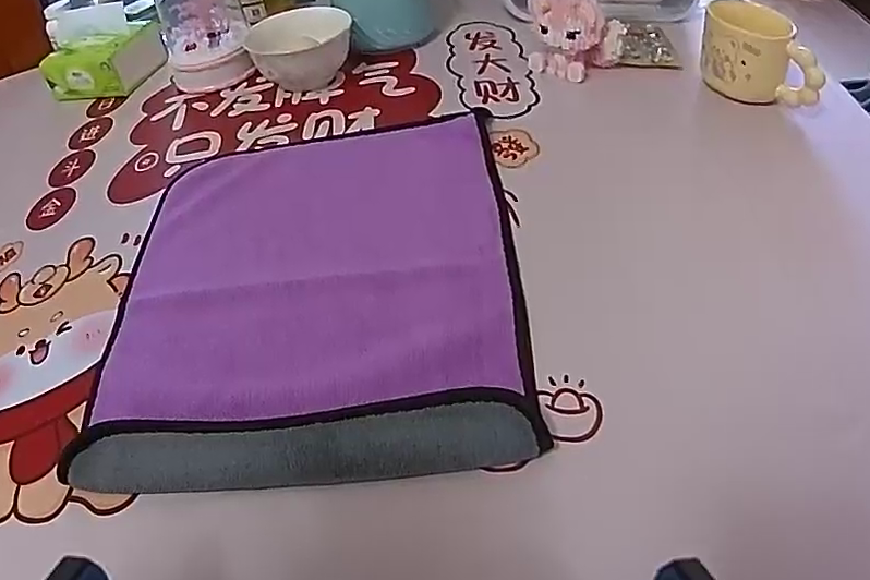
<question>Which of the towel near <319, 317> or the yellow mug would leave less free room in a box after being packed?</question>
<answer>the towel</answer>
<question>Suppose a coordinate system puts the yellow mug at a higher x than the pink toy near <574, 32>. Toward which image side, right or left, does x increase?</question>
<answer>right</answer>
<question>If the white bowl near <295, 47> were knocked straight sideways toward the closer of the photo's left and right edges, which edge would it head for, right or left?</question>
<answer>left</answer>
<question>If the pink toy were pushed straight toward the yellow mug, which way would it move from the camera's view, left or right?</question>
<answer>right</answer>
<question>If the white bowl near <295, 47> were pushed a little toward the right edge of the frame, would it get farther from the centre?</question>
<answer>no</answer>
